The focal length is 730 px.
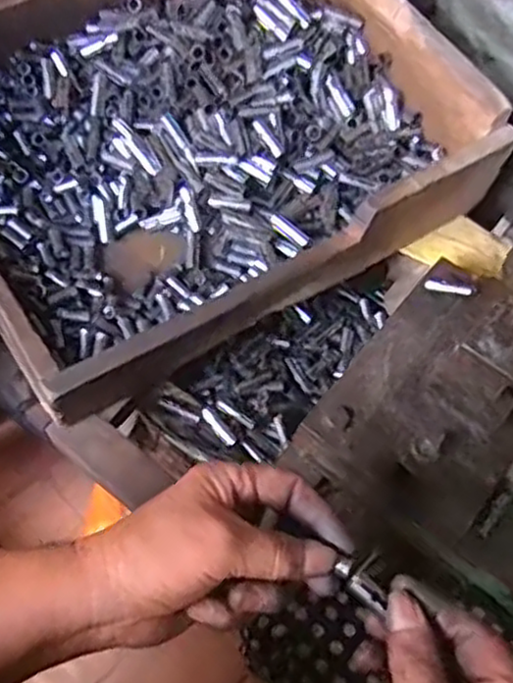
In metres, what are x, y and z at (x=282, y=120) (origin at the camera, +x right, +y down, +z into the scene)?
(0.023, -0.197, 0.657)

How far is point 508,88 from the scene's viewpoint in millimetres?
713

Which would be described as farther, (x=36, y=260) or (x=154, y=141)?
(x=154, y=141)

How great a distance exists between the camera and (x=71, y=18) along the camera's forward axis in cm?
66.4

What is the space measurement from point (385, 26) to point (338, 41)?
43 mm

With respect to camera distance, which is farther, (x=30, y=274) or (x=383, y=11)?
(x=383, y=11)

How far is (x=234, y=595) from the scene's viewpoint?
354mm

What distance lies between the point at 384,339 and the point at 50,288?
266 mm

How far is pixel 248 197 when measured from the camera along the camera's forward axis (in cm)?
64.3

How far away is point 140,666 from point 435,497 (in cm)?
47.0

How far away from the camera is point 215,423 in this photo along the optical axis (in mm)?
631

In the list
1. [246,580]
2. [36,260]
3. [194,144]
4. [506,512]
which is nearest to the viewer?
[246,580]

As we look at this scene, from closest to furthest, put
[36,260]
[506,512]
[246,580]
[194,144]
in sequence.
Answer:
[246,580], [506,512], [36,260], [194,144]

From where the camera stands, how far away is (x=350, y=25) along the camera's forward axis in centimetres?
68.7

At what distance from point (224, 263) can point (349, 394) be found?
0.164 meters

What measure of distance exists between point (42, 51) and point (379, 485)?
48.1cm

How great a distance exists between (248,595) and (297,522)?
0.166 ft

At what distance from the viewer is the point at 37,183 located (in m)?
0.623

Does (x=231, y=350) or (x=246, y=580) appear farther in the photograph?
(x=231, y=350)

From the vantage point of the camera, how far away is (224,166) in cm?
64.0

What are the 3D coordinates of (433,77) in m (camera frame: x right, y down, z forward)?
(0.149, -0.225, 0.635)

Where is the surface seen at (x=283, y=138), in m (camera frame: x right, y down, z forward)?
(0.024, -0.181, 0.657)

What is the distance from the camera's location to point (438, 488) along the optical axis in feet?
1.687
